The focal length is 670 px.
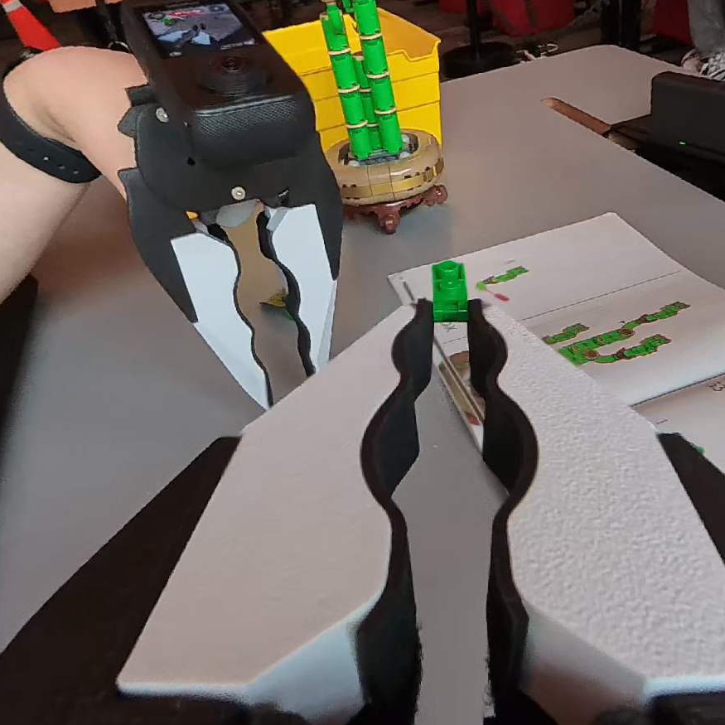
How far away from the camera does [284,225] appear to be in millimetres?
328

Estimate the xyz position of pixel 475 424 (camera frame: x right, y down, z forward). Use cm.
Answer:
(5.8, 3.0, 32.6)

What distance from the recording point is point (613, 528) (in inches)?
3.02

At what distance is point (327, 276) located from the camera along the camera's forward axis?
0.344 meters

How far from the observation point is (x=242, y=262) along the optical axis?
1.783 ft

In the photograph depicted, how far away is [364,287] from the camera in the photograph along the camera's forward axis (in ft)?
1.543

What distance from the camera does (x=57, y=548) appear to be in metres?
0.338

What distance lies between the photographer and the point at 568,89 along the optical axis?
727 millimetres

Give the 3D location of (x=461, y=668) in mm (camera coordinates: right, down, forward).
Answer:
(38, 111, 240)

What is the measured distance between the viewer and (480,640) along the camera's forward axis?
9.71 inches

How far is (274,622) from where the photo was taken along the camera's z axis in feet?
0.236
